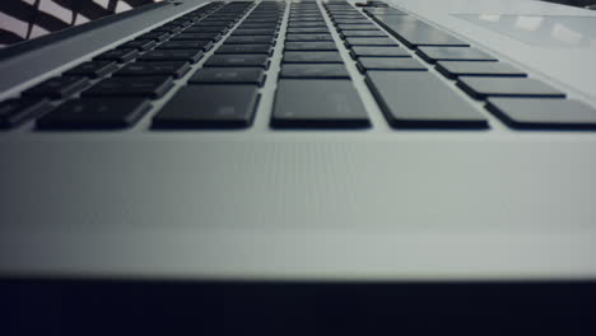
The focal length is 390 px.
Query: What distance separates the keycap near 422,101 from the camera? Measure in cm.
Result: The depth of the keycap near 422,101 is 6.6 centimetres.
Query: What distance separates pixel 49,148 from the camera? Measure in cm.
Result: The depth of pixel 49,148 is 5.7 centimetres.
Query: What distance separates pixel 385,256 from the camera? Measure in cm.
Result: The depth of pixel 385,256 is 4.0 centimetres.
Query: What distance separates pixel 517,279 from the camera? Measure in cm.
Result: The depth of pixel 517,279 is 3.8 centimetres.
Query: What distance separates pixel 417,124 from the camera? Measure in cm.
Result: The depth of pixel 417,124 is 6.1 centimetres.
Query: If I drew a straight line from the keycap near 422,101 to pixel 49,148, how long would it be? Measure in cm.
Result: The distance from the keycap near 422,101 to pixel 49,148 is 5.9 centimetres.
